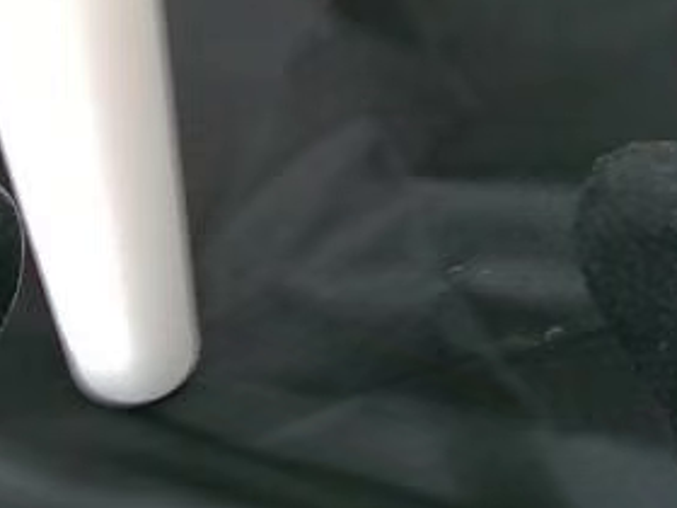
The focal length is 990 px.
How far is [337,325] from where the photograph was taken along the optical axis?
188 millimetres

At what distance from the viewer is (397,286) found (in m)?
0.194

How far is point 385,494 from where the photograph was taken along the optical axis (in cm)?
16.7

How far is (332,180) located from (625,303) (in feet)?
0.387

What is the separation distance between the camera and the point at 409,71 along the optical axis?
0.239 metres

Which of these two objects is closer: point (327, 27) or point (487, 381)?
point (487, 381)

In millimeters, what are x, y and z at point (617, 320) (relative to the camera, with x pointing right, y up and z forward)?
(27, -6, 101)

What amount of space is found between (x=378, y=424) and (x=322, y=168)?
0.062 meters

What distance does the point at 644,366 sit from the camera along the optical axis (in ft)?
0.320

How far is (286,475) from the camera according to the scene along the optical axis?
16.8 centimetres

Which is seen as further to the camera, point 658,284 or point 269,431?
point 269,431

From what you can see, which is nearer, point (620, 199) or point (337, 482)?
point (620, 199)

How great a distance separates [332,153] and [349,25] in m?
0.052

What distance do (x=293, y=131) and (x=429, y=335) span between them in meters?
0.059

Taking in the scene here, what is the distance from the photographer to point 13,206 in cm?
9.9

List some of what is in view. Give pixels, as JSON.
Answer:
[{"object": "leg", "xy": [83, 42]}]

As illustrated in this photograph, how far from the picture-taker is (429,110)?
0.229 meters

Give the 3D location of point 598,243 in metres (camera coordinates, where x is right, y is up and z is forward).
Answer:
(0.025, 0.001, 0.101)
